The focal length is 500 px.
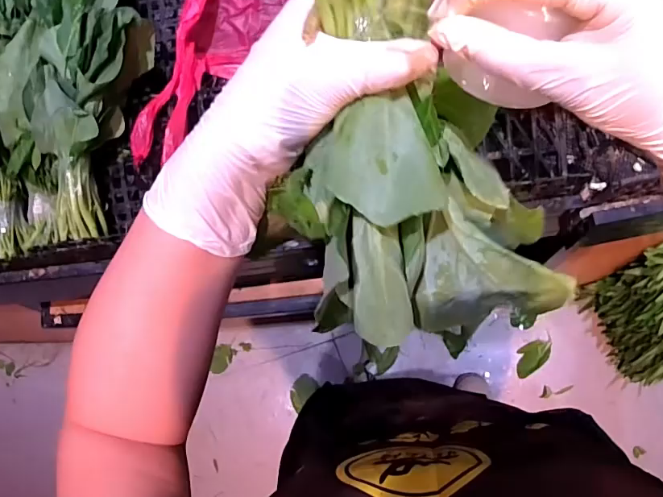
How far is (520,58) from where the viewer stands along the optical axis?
165 millimetres

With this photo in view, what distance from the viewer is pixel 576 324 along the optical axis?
1.27m

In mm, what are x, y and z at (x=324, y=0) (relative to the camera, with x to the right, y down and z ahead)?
(-8, -103, 193)

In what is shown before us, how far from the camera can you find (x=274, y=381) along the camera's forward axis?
1297 millimetres

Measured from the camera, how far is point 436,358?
1286 mm

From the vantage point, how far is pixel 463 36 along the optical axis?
17.2 centimetres

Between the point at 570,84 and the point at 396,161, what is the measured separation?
8.4 centimetres

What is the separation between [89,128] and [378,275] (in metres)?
0.46

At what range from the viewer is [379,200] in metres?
0.21

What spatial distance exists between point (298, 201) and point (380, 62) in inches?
3.23

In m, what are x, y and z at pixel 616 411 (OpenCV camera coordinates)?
(0.775, 0.496, 1.196)

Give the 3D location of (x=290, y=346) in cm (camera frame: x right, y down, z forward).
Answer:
(-12.0, 26.2, 133.4)

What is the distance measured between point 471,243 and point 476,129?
4.10 inches

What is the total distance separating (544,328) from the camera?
1275 millimetres

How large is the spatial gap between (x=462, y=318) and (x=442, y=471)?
102 mm

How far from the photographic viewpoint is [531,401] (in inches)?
48.00

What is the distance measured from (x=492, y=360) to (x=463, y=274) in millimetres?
1088

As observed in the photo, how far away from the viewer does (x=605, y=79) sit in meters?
0.15
